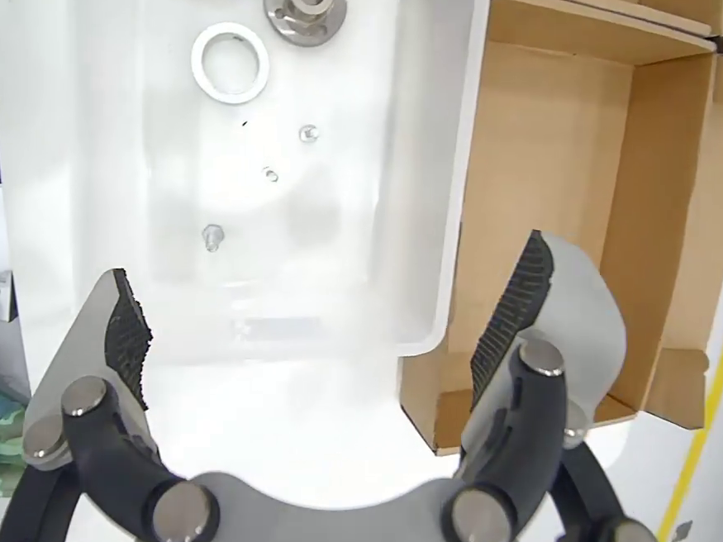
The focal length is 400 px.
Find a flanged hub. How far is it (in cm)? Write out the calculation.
Location: (306, 1)
Edges: (263, 0), (346, 0)
Span in pixels = 346 - 263 = 83 px
Real span ≈ 5.4 cm
Depth = focal length * real span / span in pixels = 400 * 5.4 / 83 = 26.0 cm
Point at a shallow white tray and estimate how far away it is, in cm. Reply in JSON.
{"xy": [427, 73], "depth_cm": 26.4}
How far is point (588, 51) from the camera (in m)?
0.314
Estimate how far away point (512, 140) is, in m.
0.327
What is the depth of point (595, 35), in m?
0.281
